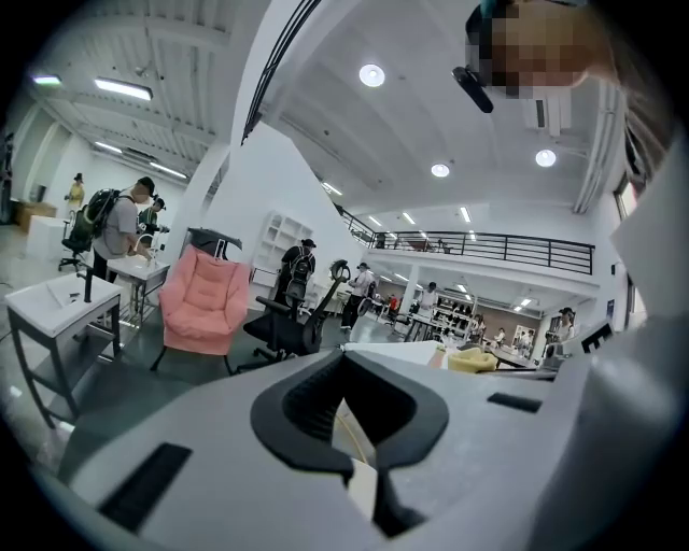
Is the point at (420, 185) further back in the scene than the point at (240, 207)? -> Yes.
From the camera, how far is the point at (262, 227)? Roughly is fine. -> 3.0 m.
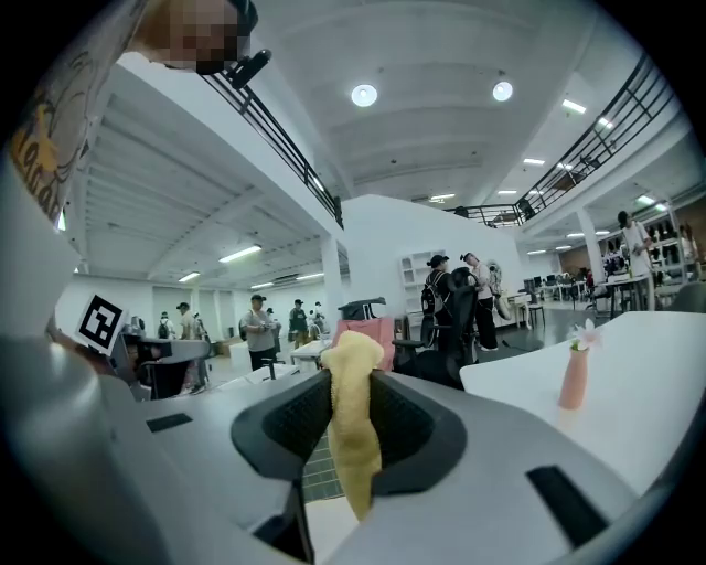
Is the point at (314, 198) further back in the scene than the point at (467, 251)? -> No.
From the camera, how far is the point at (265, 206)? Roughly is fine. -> 2.1 m.
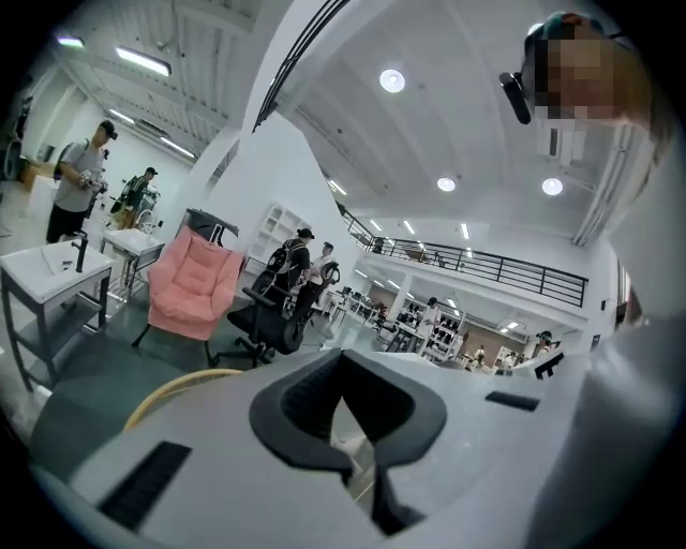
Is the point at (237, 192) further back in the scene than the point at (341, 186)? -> No.
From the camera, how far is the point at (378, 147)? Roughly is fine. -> 5.3 m.
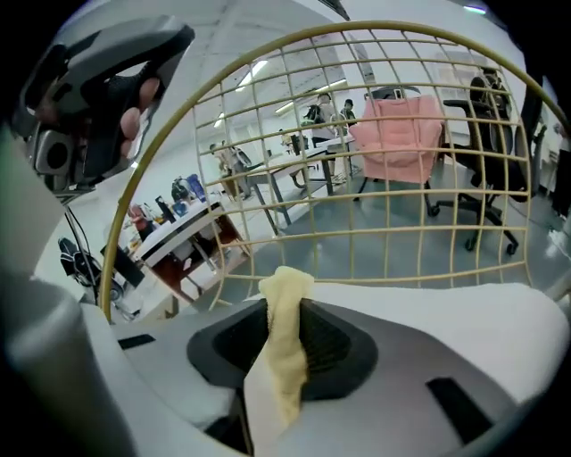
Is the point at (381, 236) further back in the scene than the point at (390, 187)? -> No.
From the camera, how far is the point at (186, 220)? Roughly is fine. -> 0.7 m.
